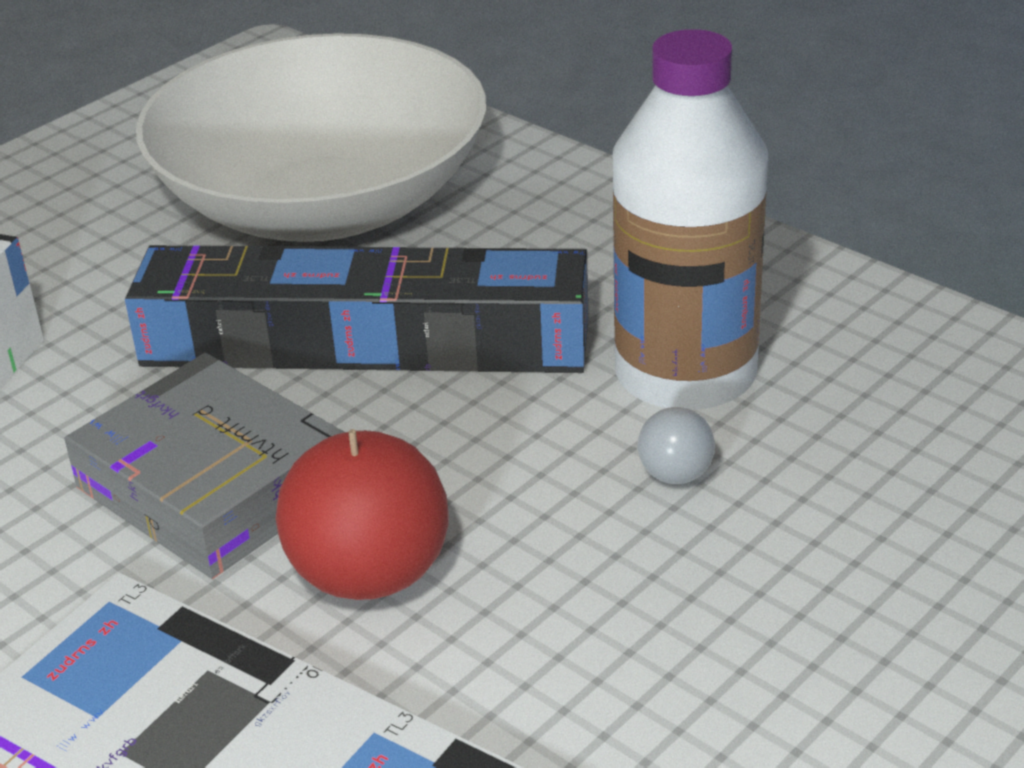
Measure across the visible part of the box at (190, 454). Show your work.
Real size ≈ 7.8 cm
Edge pixels: (140, 530), (244, 374)
Apparent size = √((244 - 140)² + (530 - 374)²) = 187 px
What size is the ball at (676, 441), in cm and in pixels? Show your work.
Real size ≈ 2.9 cm
Edge pixels: (676, 407), (676, 483)
Apparent size = 483 - 407 = 76 px
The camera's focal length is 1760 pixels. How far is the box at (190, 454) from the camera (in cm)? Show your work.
Depth = focal length × real size / apparent size = 1760 × 7.8 / 187 = 73.4 cm
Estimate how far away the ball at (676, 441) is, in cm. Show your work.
Depth = focal length × real size / apparent size = 1760 × 2.9 / 76 = 67.2 cm
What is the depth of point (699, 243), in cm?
68.3
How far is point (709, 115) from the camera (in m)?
0.666
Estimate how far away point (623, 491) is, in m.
0.693
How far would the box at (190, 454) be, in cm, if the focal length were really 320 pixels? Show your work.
Depth = focal length × real size / apparent size = 320 × 7.8 / 187 = 13.3 cm
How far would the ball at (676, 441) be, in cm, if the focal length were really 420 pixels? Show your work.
Depth = focal length × real size / apparent size = 420 × 2.9 / 76 = 16.0 cm
